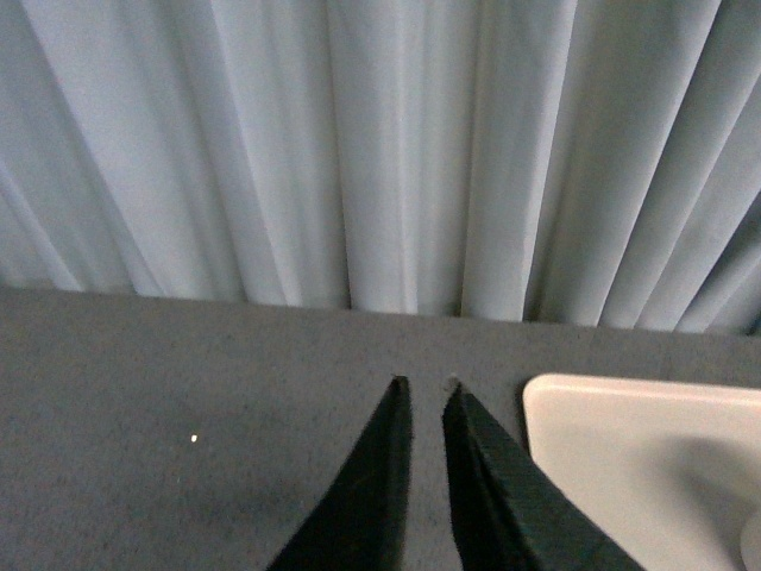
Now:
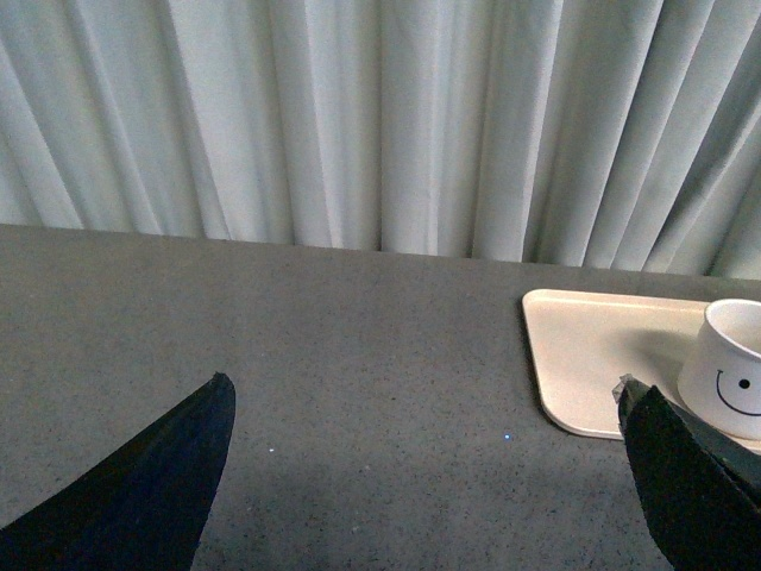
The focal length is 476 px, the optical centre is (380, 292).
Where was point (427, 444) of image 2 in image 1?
out of view
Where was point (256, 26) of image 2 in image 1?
[160, 36]
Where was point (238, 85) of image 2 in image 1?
[148, 112]
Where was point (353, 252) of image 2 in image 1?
[313, 313]
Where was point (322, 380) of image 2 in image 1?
[248, 545]
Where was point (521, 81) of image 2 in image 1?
[519, 104]
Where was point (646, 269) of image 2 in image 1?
[679, 329]
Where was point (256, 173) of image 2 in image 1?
[186, 218]
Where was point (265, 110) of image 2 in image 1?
[188, 142]
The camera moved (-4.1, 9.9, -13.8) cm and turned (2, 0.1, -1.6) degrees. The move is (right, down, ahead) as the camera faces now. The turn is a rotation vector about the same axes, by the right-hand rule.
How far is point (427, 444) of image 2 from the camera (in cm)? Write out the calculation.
Match in image 1: out of view, so can't triangulate
Estimated depth ≈ 39.1 cm
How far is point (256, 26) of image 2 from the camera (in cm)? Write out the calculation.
Match in image 1: (160, 36)
Lens distortion: small
Without the rotation = (160, 36) rotated by (-2, -0.1, 1.6) degrees = (170, 51)
Disparity in x = 170 - 256 = -86 px
Pixels from centre = 170 - 380 = -210 px
Depth = (focal length × move right - pixels from centre × move ahead) / disparity = (476 × (-4.1) - (-210) × (-13.8)) / (-86) = (-1951.6 - 2898) / (-86) = -4849.6 / (-86) = 56.4 cm
